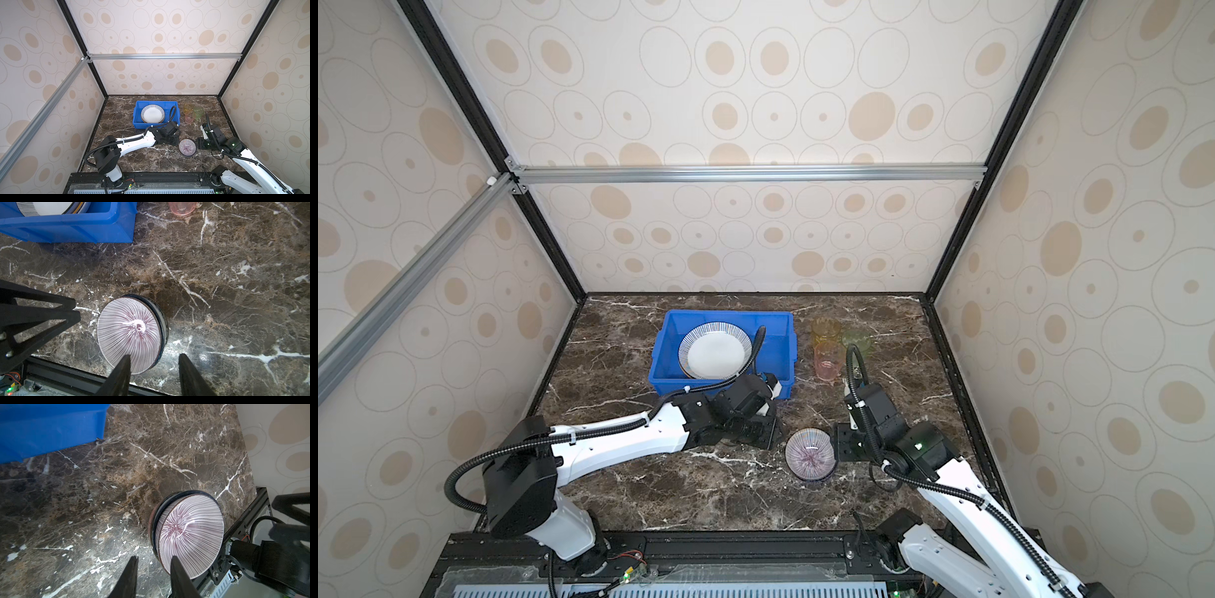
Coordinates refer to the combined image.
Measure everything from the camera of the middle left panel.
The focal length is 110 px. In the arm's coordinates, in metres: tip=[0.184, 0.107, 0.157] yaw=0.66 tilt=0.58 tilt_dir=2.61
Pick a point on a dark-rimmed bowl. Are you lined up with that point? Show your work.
Dark-rimmed bowl: pixel (161, 318)
Going straight down, the gripper lands at: (163, 340)
Gap right in the picture: about -0.005 m
Gap up in the picture: about 0.026 m
Picture right, in the arm's axes = (cos(yaw), sin(yaw)) = (cos(0.66), sin(0.66)) = (0.790, 0.613)
Picture up, in the arm's axes = (-sin(yaw), cos(yaw)) = (-0.613, 0.790)
Move = gap right * picture right + gap up * picture up = -0.005 * (0.790, 0.613) + 0.026 * (-0.613, 0.790) = (-0.020, 0.017) m
New position = tip + move = (0.184, 0.107) + (-0.020, 0.017) = (0.164, 0.124) m
Distance to move = sqrt((-0.020)^2 + 0.017^2) = 0.026 m
Lined up (within 0.02 m)? 0.026 >= 0.02, so no
